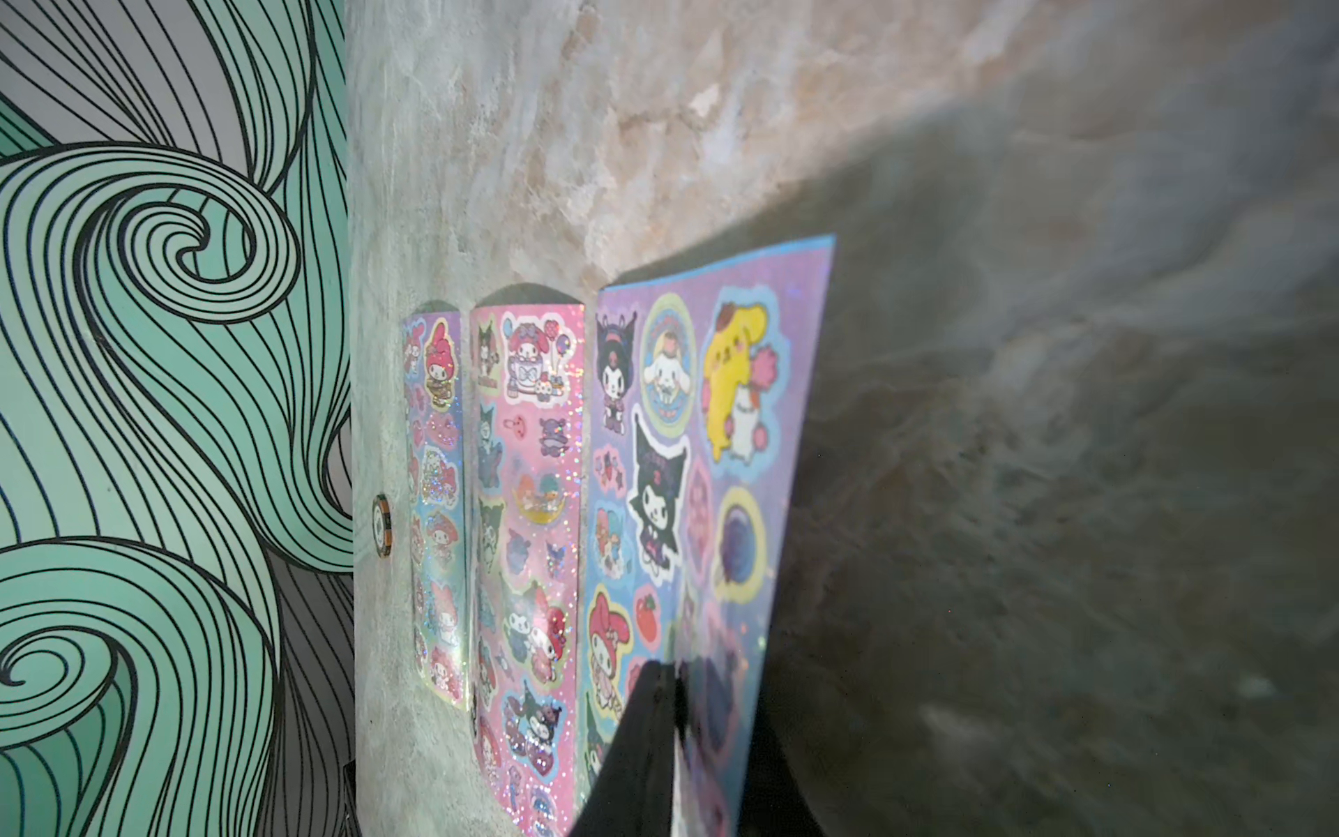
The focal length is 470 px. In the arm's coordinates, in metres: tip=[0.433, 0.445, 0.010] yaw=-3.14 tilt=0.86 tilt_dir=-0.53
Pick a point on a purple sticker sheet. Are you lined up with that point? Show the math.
Purple sticker sheet: pixel (696, 435)
Going straight down, the gripper lands at: (684, 682)
Error right in the image ≈ 0.006 m
Error up in the image ≈ 0.047 m
Image right, in the arm's axes = (cos(yaw), sin(yaw)) = (cos(-3.14), sin(-3.14)) = (-1.000, -0.002)
Image up, in the arm's axes = (-sin(yaw), cos(yaw)) = (0.002, -1.000)
Move = error right * image right + error up * image up = 0.006 * (-1.000, -0.002) + 0.047 * (0.002, -1.000) = (-0.006, -0.047) m
New position = tip + move = (0.433, 0.445) + (-0.006, -0.047) = (0.427, 0.398) m
Length of the move = sqrt((-0.006)^2 + (-0.047)^2) = 0.047 m
Lined up (within 0.02 m)? 0.047 >= 0.02, so no
